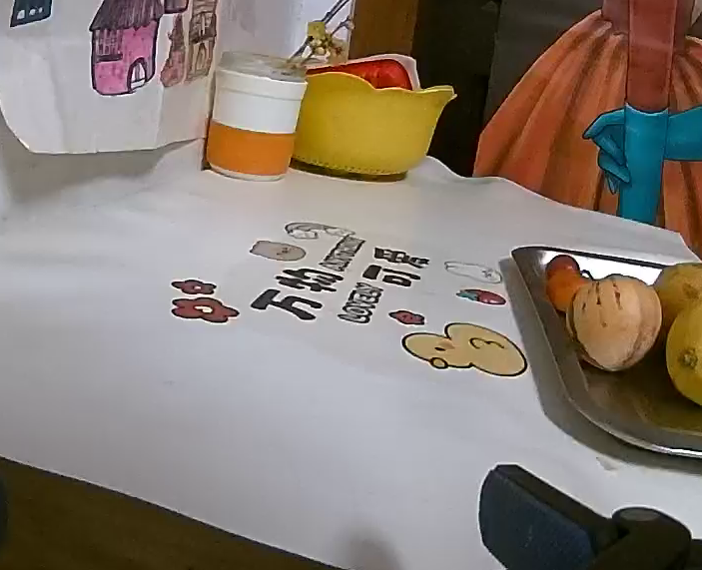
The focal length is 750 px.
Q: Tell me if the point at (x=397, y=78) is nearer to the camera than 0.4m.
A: No.
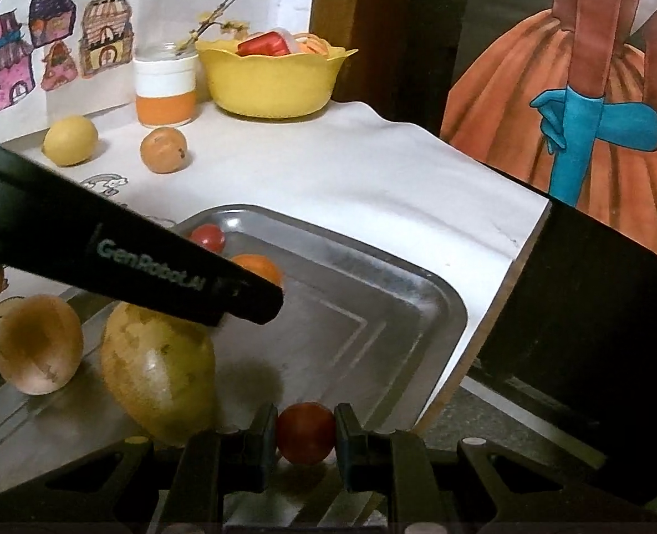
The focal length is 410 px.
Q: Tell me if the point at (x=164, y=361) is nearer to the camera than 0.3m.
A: Yes.
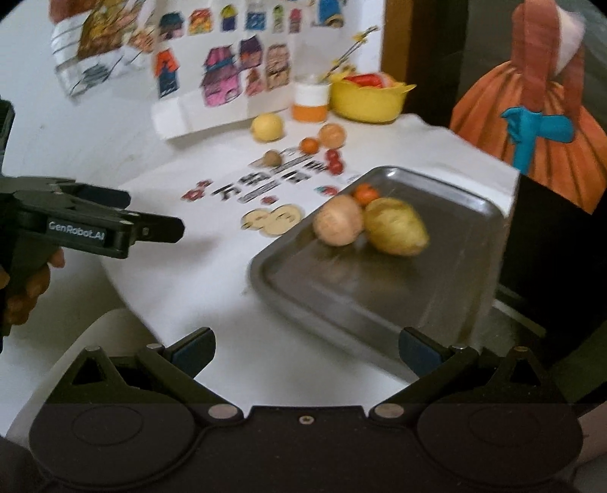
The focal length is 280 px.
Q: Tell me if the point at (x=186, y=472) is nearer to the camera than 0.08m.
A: Yes.
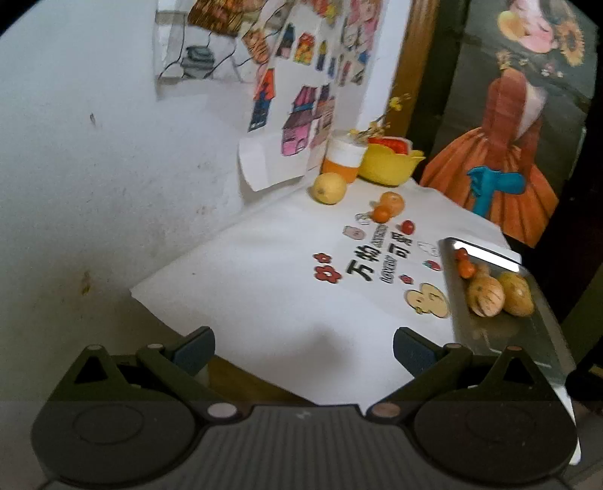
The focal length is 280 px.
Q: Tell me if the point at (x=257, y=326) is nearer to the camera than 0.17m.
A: No.
